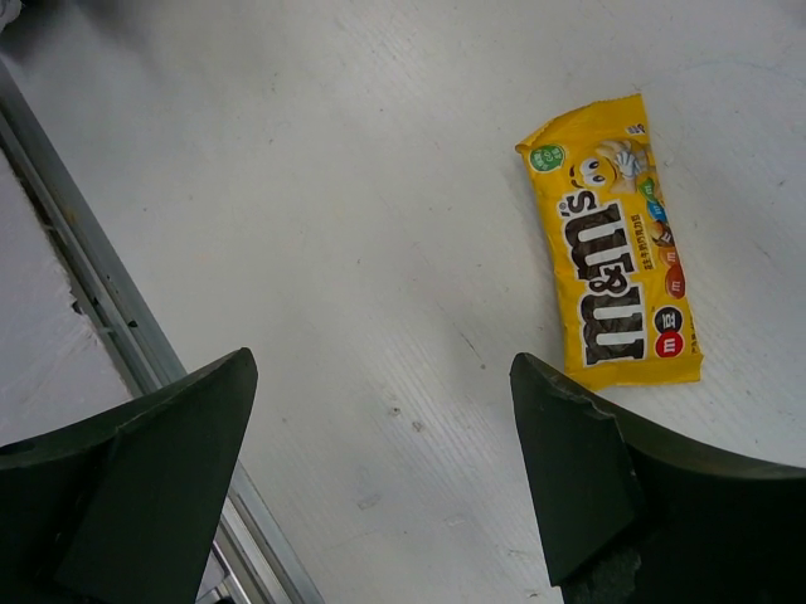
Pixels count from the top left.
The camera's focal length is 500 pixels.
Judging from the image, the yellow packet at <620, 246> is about 13.0 cm long.
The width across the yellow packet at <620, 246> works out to 5.1 cm.
